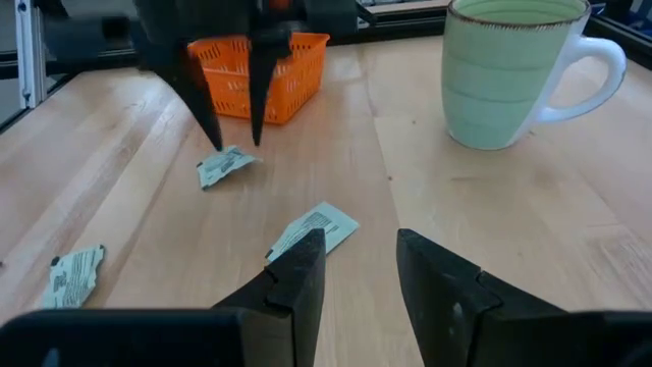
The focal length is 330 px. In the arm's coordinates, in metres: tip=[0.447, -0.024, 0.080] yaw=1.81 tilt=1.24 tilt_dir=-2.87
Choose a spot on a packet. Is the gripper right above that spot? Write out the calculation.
Packet: at (331, 219)
Spot straight below the gripper: (365, 354)
Error right in the picture ~ -0.015 m
Error up in the picture ~ 0.089 m
Picture right, in the arm's axes = (cos(yaw), sin(yaw)) = (cos(1.81), sin(1.81)) = (-0.237, 0.972)
Picture up, in the arm's axes = (-sin(yaw), cos(yaw)) = (-0.972, -0.237)
Move = error right * picture right + error up * picture up = -0.015 * (-0.237, 0.972) + 0.089 * (-0.972, -0.237) = (-0.083, -0.036) m
Target = tip + move = (0.447, -0.024) + (-0.083, -0.036) = (0.364, -0.060) m
Length of the move = sqrt((-0.083)**2 + (-0.036)**2) = 0.090 m
Lined up (within 0.02 m)? 0.090 >= 0.02, so no
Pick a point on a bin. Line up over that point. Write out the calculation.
Bin: at (294, 90)
Spot straight below the gripper: (365, 354)
Error right in the picture ~ -0.048 m
Error up in the picture ~ 0.235 m
Picture right, in the arm's axes = (cos(yaw), sin(yaw)) = (cos(1.81), sin(1.81)) = (-0.237, 0.972)
Picture up, in the arm's axes = (-sin(yaw), cos(yaw)) = (-0.972, -0.237)
Move = error right * picture right + error up * picture up = -0.048 * (-0.237, 0.972) + 0.235 * (-0.972, -0.237) = (-0.217, -0.102) m
Target = tip + move = (0.447, -0.024) + (-0.217, -0.102) = (0.230, -0.126) m
Length of the move = sqrt((-0.217)**2 + (-0.102)**2) = 0.240 m
Lined up to begin with (within 0.02 m)? 0.240 >= 0.02, so no
